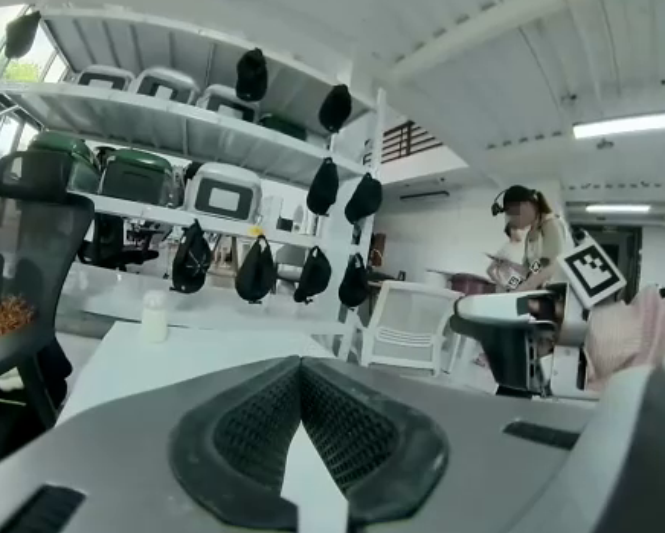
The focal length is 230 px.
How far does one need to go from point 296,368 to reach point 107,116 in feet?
4.431

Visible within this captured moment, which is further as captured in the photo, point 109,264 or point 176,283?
point 109,264

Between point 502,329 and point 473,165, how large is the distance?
3.822m

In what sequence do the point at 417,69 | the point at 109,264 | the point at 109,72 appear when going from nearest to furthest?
the point at 109,72 → the point at 109,264 → the point at 417,69

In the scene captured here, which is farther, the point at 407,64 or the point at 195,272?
the point at 407,64

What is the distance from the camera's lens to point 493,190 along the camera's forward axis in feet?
12.206

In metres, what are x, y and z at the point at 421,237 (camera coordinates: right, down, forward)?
(1.885, -0.589, 4.779)

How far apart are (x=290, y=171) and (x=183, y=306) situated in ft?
3.224

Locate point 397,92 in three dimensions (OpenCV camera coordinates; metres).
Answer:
(0.734, -1.777, 2.023)

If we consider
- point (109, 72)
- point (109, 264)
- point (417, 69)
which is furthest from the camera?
point (417, 69)

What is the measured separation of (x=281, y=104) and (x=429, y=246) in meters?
4.154

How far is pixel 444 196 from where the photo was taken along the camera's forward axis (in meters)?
4.455

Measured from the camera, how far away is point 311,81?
981 millimetres

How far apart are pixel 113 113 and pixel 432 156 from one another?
4.536m

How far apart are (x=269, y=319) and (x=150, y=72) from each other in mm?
1255

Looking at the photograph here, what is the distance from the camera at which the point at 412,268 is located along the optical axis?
15.987 feet

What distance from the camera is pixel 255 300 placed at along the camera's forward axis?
2.868 feet

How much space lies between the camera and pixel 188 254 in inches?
27.68

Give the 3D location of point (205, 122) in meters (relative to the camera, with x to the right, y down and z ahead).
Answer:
(-0.486, -0.566, 0.715)

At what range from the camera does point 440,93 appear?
2.093 metres

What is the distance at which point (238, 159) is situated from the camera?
120.3 centimetres

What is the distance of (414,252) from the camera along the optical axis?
16.022 ft

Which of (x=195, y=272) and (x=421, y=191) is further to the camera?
(x=421, y=191)
